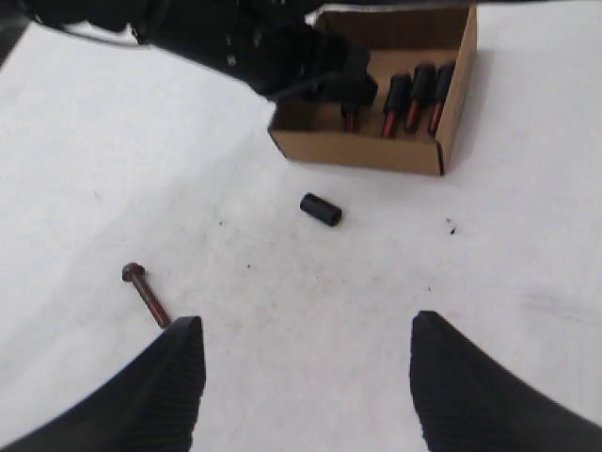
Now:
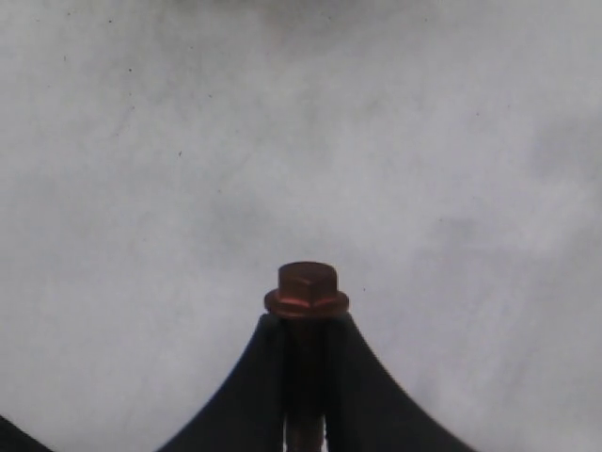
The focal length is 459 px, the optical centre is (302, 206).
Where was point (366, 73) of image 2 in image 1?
[400, 369]
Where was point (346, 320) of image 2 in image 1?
on the gripper
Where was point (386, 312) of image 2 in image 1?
out of view
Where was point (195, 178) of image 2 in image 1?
out of view
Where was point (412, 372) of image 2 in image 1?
out of view
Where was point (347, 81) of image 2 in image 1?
[387, 375]
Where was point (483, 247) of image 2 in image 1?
out of view
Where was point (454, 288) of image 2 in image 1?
out of view
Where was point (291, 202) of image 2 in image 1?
out of view
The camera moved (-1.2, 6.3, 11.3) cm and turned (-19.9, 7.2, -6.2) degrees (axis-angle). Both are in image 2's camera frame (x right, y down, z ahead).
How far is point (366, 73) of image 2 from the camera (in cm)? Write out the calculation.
Match in image 1: (400, 369)
Lens distortion: small
Corrected for the turn = (400, 369) rotated by (19.9, -7.2, 6.2) degrees = (328, 208)
Disparity in y = 208 - 73 = 135 px
Pixels from centre = 208 - 206 = 2 px
Depth = (focal length * move down - pixels from centre * move ahead) / disparity = (459 * 6.3 - 2 * 11.3) / 135 = (2891.7 - 22.6) / 135 = 2869.1 / 135 = 21.3 cm
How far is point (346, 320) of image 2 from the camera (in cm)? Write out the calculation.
Match in image 1: it moves with the camera, so can't triangulate
Depth by eye ~ 10.9 cm
